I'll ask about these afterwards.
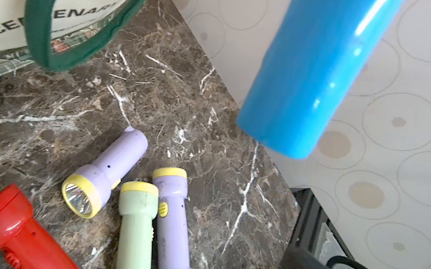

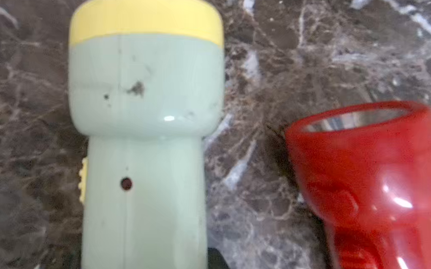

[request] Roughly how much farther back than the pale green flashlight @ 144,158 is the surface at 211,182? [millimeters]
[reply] 53 mm.
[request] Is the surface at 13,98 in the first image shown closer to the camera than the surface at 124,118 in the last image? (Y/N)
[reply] N.
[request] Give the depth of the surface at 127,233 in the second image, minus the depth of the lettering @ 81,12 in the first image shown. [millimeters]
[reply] -115 mm.
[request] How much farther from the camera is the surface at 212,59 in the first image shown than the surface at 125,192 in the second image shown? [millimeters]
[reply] 634 mm.
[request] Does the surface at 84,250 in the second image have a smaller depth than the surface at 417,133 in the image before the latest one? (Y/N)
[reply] Y.
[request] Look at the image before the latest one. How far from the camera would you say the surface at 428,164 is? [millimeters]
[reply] 627 mm.
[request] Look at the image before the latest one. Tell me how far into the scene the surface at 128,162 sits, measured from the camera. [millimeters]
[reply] 325 mm.
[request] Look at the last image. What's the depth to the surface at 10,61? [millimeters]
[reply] 87 mm.
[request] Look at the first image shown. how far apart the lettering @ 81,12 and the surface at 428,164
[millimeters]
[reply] 647 mm.
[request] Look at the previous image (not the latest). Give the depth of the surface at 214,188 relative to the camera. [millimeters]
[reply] 481 mm.
